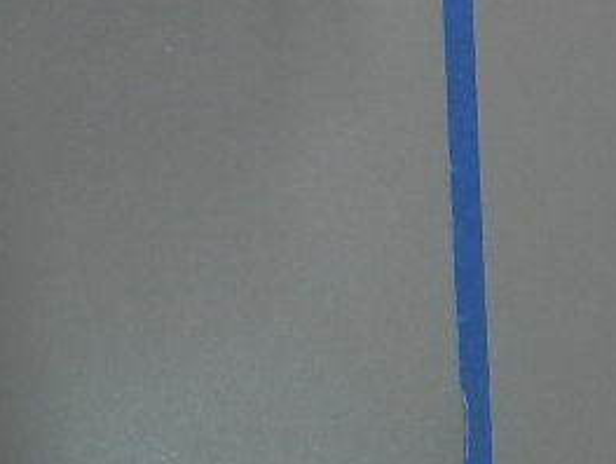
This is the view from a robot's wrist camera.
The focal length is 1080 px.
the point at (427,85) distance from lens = 35.5cm.
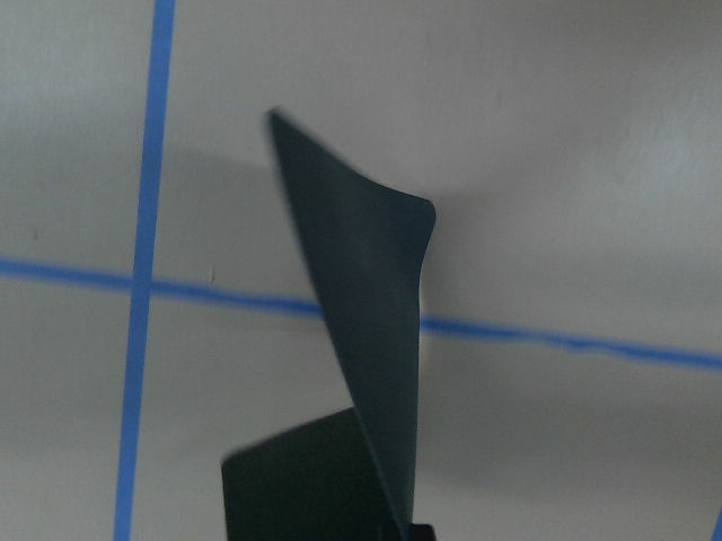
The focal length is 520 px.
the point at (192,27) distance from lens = 26.7cm.
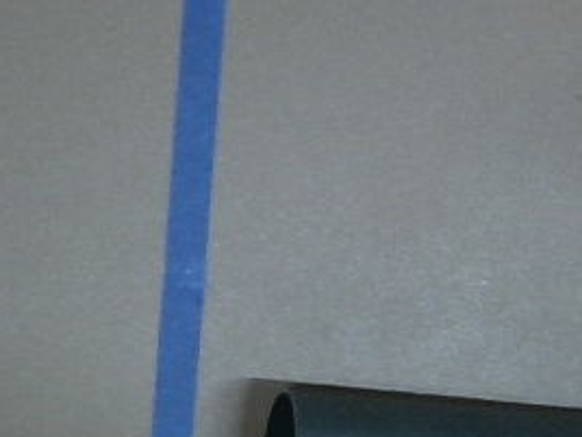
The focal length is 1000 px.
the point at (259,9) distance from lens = 25.0cm.
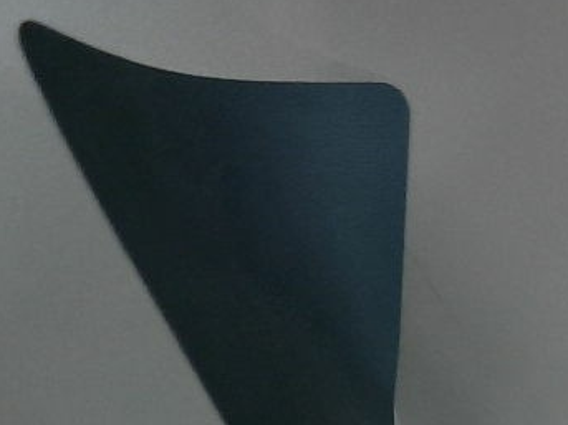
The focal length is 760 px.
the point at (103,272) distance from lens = 28.2cm.
